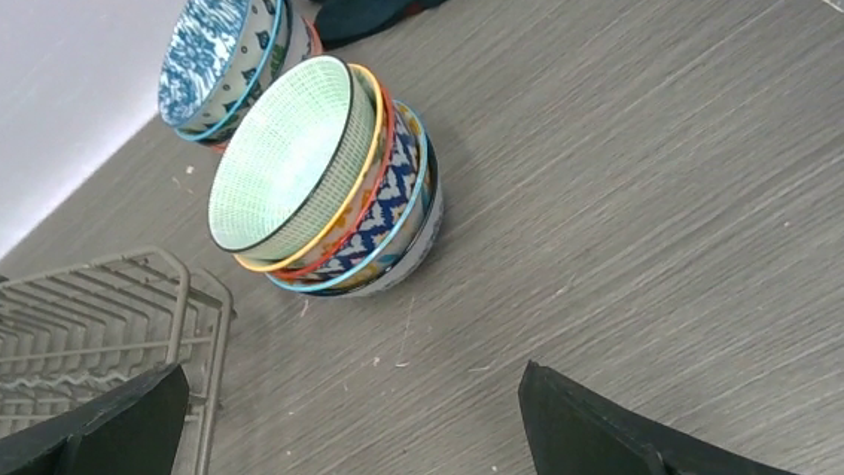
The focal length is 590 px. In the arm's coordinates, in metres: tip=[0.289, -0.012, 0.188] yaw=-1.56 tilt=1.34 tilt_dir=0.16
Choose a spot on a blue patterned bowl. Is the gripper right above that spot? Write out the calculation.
Blue patterned bowl: pixel (229, 5)
Spot straight below the gripper: (542, 470)
Offset right in the picture ≈ -0.154 m
Offset up in the picture ≈ 0.321 m
Picture right, in the arm's axes = (cos(yaw), sin(yaw)) = (cos(-1.56), sin(-1.56)) = (0.011, -1.000)
Picture up, in the arm's axes = (-sin(yaw), cos(yaw)) = (1.000, 0.011)
Move = offset right × picture right + offset up × picture up = -0.154 × (0.011, -1.000) + 0.321 × (1.000, 0.011) = (0.319, 0.158) m
New position = tip + move = (0.289, -0.012) + (0.319, 0.158) = (0.608, 0.146) m
Length of the move = √(0.319² + 0.158²) = 0.356 m
Lined up (within 0.02 m)? 0.356 ≥ 0.02, so no
